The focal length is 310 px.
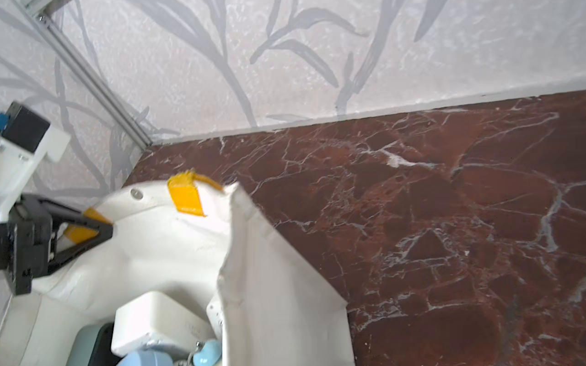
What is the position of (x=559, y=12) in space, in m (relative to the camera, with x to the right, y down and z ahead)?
(0.316, -0.189, 0.473)

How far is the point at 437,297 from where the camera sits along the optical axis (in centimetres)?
36.9

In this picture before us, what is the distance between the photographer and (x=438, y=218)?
431mm

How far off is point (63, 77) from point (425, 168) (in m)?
0.818

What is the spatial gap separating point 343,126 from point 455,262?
0.296 m

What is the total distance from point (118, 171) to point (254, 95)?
46.6cm

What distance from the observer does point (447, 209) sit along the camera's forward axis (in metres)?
0.435

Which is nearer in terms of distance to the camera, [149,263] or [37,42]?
[149,263]

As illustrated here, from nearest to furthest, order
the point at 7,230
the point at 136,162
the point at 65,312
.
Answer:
the point at 7,230, the point at 65,312, the point at 136,162

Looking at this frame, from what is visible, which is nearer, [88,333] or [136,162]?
[88,333]

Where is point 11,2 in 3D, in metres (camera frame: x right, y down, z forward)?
(-0.618, -0.375, 0.617)

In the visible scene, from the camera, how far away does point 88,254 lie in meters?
0.301

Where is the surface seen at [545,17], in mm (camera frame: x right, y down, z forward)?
(306, -188, 480)

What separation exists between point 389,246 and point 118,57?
697mm

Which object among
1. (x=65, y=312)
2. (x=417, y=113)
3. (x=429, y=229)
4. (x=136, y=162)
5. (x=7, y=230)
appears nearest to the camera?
(x=7, y=230)

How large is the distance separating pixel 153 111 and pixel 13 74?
12.31 inches

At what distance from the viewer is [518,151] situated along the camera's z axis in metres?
0.457

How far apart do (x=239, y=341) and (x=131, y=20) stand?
0.672 meters

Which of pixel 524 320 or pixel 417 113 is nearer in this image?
pixel 524 320

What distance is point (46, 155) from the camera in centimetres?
24.1

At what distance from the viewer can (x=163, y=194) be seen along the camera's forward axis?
11.17 inches

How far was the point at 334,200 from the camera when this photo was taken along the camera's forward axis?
1.646 feet

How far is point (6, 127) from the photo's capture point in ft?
0.714
